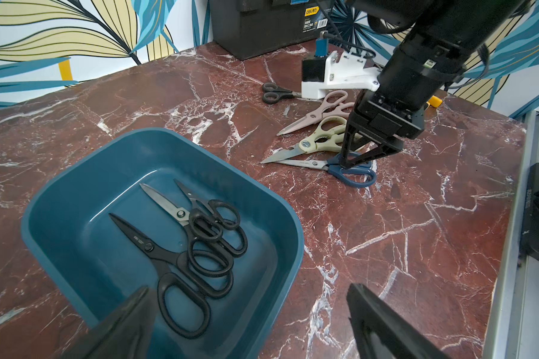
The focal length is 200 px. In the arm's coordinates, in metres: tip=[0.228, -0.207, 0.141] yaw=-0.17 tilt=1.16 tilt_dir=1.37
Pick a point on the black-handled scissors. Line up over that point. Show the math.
Black-handled scissors: at (276, 92)
Going straight down, the gripper lands at: (242, 324)
Error right in the picture: about 0.063 m
Error up in the picture: about 0.381 m
Picture right, in the arm's axes = (cos(yaw), sin(yaw)) = (cos(-0.17), sin(-0.17)) = (0.986, -0.169)
Picture up, in the arm's axes = (-sin(yaw), cos(yaw)) = (0.169, 0.986)
Move = error right * picture right + error up * picture up = 0.063 * (0.986, -0.169) + 0.381 * (0.169, 0.986) = (0.127, 0.365) m
Target = tip + move = (0.228, -0.207) + (0.127, 0.365) = (0.355, 0.158) m
Distance to move = sqrt(0.127^2 + 0.365^2) = 0.386 m
Lined up before the move (within 0.02 m)? 0.386 >= 0.02, so no
